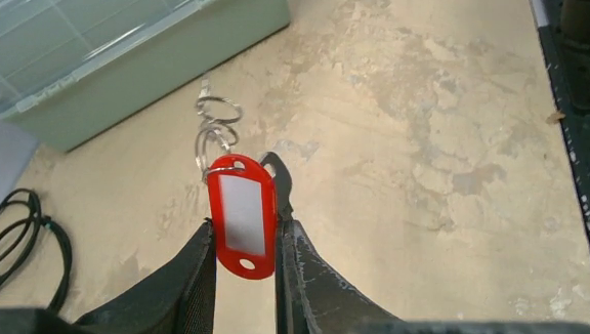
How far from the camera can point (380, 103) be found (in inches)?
19.83

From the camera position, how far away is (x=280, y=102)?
0.556 meters

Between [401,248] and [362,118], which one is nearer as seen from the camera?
[401,248]

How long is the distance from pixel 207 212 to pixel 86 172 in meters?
0.224

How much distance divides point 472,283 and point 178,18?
0.440 metres

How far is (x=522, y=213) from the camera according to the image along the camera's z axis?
1.258 ft

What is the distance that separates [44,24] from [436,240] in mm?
491

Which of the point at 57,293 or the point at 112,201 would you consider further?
the point at 112,201

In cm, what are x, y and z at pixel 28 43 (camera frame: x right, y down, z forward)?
(-31.9, -14.7, 50.7)

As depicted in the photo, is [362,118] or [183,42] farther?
[183,42]

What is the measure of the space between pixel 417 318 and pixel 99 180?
0.436m

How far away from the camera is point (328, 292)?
0.088 metres

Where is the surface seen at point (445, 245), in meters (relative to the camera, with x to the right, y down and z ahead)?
(0.130, 0.068, 0.389)

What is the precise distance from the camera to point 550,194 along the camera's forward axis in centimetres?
38.5

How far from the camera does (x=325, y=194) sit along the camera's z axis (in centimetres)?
45.7

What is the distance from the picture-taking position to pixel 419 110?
48.1 cm

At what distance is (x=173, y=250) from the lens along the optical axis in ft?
1.565

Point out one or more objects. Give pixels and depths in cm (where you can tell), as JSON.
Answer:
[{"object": "keyring", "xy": [214, 117]}, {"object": "red key", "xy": [244, 213], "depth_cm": 13.6}]
